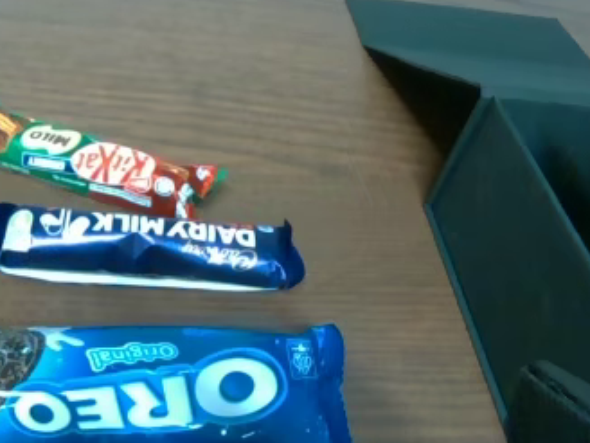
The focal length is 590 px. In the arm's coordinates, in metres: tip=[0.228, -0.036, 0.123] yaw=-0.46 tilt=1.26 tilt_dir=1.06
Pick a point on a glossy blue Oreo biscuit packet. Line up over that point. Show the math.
Glossy blue Oreo biscuit packet: at (110, 398)
Spot straight below the gripper: below the picture
Gap right in the picture ≈ -0.025 m
Gap up in the picture ≈ 0.040 m
Picture right, in the arm's axes = (cos(yaw), sin(yaw)) = (cos(-0.46), sin(-0.46)) = (0.896, -0.444)
Picture up, in the arm's axes = (-sin(yaw), cos(yaw)) = (0.444, 0.896)
Move = gap right * picture right + gap up * picture up = -0.025 * (0.896, -0.444) + 0.040 * (0.444, 0.896) = (-0.005, 0.047) m
New position = tip + move = (0.228, -0.036) + (-0.005, 0.047) = (0.223, 0.011) m
Length of the move = sqrt((-0.005)^2 + 0.047^2) = 0.047 m
Already lined up (within 0.02 m)? 0.047 >= 0.02, so no
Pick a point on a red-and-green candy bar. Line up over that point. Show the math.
Red-and-green candy bar: at (101, 170)
Spot straight below the gripper: below the picture
Gap right in the picture ≈ -0.048 m
Gap up in the picture ≈ 0.163 m
Picture right, in the arm's axes = (cos(yaw), sin(yaw)) = (cos(-0.46), sin(-0.46)) = (0.896, -0.444)
Picture up, in the arm's axes = (-sin(yaw), cos(yaw)) = (0.444, 0.896)
Move = gap right * picture right + gap up * picture up = -0.048 * (0.896, -0.444) + 0.163 * (0.444, 0.896) = (0.029, 0.167) m
New position = tip + move = (0.228, -0.036) + (0.029, 0.167) = (0.257, 0.131) m
Length of the move = sqrt(0.029^2 + 0.167^2) = 0.169 m
Already lined up (within 0.02 m)? 0.169 >= 0.02, so no
